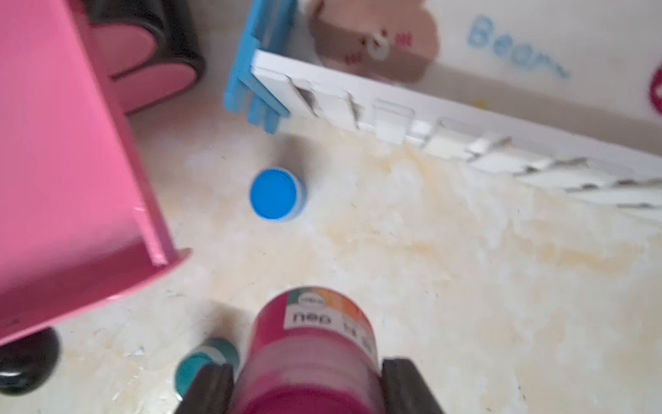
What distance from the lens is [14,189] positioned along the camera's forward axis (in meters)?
0.204

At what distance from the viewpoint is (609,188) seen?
239 mm

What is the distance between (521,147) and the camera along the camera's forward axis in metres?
0.206

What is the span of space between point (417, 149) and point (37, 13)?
23.2 centimetres

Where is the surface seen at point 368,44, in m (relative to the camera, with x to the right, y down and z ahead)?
(0.021, -0.089, 0.244)

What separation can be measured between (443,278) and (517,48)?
14.6cm

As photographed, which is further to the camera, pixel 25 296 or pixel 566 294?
pixel 566 294

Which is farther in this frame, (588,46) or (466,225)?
(466,225)

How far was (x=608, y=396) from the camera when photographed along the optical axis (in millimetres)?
291

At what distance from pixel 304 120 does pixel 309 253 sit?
0.088 meters

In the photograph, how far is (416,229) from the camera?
303mm

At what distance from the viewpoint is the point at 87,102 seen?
195 mm

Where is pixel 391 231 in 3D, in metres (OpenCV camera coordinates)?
(0.040, 0.013, 0.304)

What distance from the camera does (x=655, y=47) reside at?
207 millimetres

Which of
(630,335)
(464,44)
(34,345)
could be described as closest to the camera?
(34,345)

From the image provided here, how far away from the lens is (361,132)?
0.991ft

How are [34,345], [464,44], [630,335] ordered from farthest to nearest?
[630,335] > [464,44] > [34,345]

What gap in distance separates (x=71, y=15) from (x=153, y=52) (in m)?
0.087

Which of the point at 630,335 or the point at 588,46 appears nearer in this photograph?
the point at 588,46

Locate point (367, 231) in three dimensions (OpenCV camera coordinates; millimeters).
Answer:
(24, 14, 306)

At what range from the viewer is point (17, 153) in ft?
0.659

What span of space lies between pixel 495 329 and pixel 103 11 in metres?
0.286

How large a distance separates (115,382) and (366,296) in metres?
0.192
